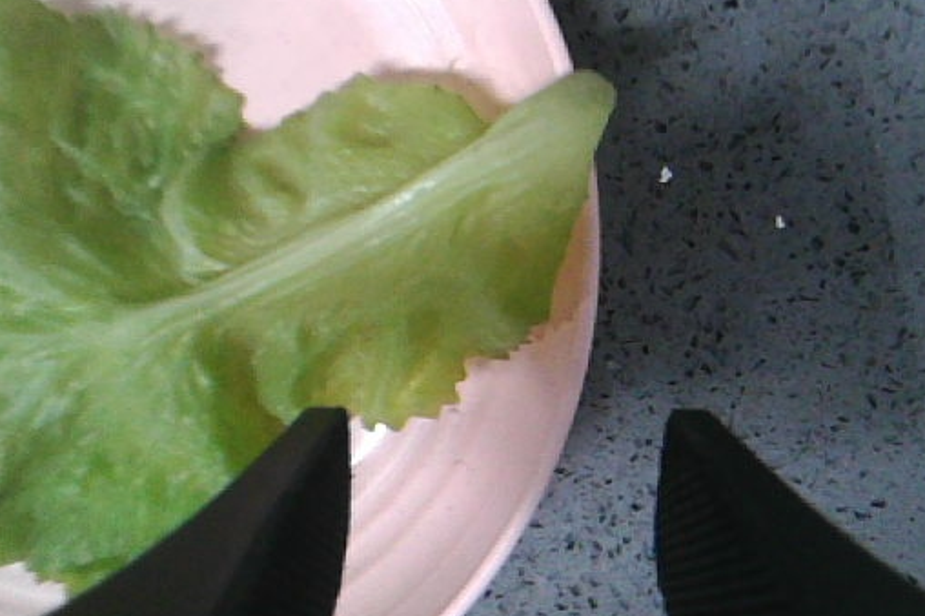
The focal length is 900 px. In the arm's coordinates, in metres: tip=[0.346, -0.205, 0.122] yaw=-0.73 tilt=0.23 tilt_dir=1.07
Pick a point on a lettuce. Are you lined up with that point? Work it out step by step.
Lettuce: at (159, 279)
Going straight down, the gripper lands at: (517, 389)
Offset right in the image ~ -0.064 m
Offset up in the image ~ 0.018 m
Image right, in the arm's axes = (cos(yaw), sin(yaw)) = (cos(-0.73), sin(-0.73)) = (0.745, -0.667)
Image up, in the arm's axes = (-sin(yaw), cos(yaw)) = (0.667, 0.745)
Move = offset right * image right + offset up * image up = -0.064 * (0.745, -0.667) + 0.018 * (0.667, 0.745) = (-0.036, 0.056) m
Goal = tip + move = (0.346, -0.205) + (-0.036, 0.056) = (0.310, -0.149) m
Length of the move = sqrt((-0.036)**2 + 0.056**2) = 0.067 m
Lined up (within 0.02 m)? 0.067 >= 0.02, so no
